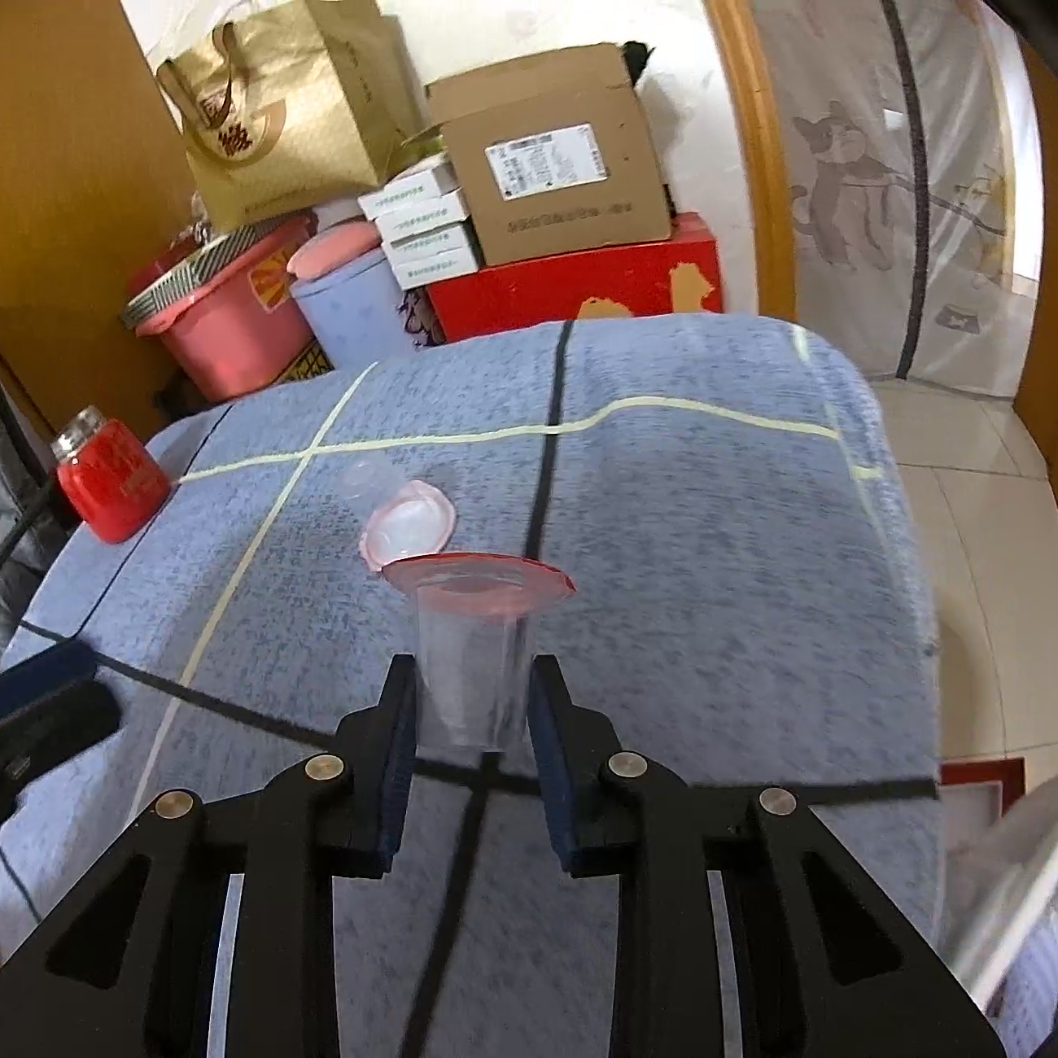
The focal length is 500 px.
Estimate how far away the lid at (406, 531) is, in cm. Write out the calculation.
Physical size: about 4.8 cm
Opposite edges: (367, 565), (447, 497)
Apparent size = sqrt((447 - 367)^2 + (565 - 497)^2) = 105 px
Distance = focal length * physical size / apparent size = 500 * 4.8 / 105 = 22.9 cm
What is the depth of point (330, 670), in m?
0.19
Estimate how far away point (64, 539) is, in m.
0.46
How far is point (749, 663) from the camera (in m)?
0.13
